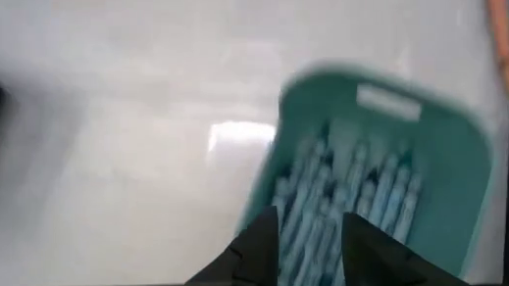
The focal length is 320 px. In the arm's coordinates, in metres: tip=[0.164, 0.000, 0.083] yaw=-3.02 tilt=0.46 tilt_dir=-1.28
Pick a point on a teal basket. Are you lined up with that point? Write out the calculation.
Teal basket: at (455, 180)
Where the gripper would land: (311, 215)
Offset right in the image ≈ 0.077 m
Offset up in the image ≈ 0.020 m
Image right, in the arm's axes = (cos(yaw), sin(yaw)) = (cos(-3.02), sin(-3.02)) = (-0.993, -0.121)
Image up, in the arm's axes = (-sin(yaw), cos(yaw)) = (0.121, -0.993)
Move = offset right × image right + offset up × image up = 0.077 × (-0.993, -0.121) + 0.020 × (0.121, -0.993) = (-0.074, -0.029) m
New position = tip + move = (0.164, 0.000) + (-0.074, -0.029) = (0.090, -0.029) m
Distance to move = √((-0.074)² + (-0.029)²) = 0.079 m
Lined up (within 0.02 m)? 0.079 ≥ 0.02, so no
